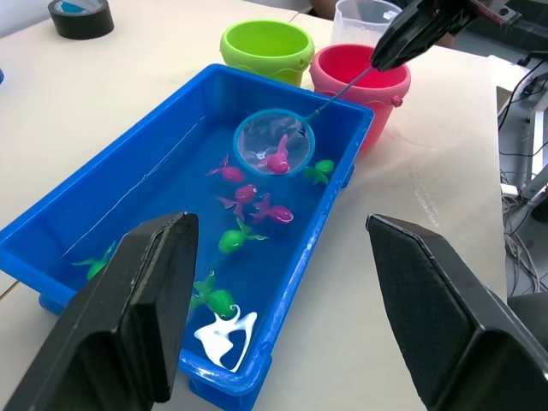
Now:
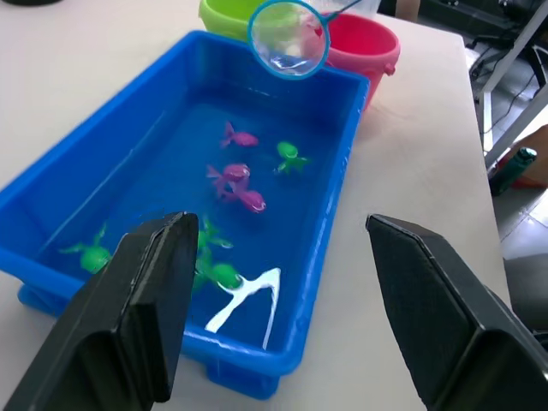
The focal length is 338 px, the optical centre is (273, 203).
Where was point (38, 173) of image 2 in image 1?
[59, 197]
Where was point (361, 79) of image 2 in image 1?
[366, 111]
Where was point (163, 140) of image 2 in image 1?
[179, 165]
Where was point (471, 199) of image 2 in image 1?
[481, 232]
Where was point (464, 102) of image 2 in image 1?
[488, 129]
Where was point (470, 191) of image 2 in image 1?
[481, 224]
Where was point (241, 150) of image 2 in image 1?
[248, 176]
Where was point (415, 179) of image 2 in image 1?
[423, 209]
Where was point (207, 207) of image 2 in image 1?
[209, 230]
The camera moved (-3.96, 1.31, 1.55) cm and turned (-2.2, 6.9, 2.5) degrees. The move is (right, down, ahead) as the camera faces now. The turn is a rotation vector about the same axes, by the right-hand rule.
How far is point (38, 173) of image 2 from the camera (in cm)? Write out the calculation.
Same point in image 1: (59, 197)
Lens distortion: small
With the camera's turn undone = (59, 197) rotated by (2.2, -6.9, -2.5) degrees = (-4, 194)
Disparity in x = -4 - 38 = -42 px
Pixels from centre = -4 - 273 = -277 px
Depth = (focal length * move right - pixels from centre * move ahead) / disparity = (338 * (-3.96) - (-277) * 1.55) / (-42) = (-1338.48 - (-429.35)) / (-42) = -909.13 / (-42) = 21.6 cm
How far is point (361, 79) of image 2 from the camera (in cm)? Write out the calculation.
Same point in image 1: (366, 111)
Lens distortion: small
With the camera's turn undone = (366, 111) rotated by (2.2, -6.9, -2.5) degrees = (320, 96)
Disparity in x = 320 - 361 = -41 px
Pixels from centre = 320 - 273 = 47 px
Depth = (focal length * move right - pixels from centre * move ahead) / disparity = (338 * (-3.96) - 47 * 1.55) / (-41) = (-1338.48 - 72.85) / (-41) = -1411.33 / (-41) = 34.4 cm
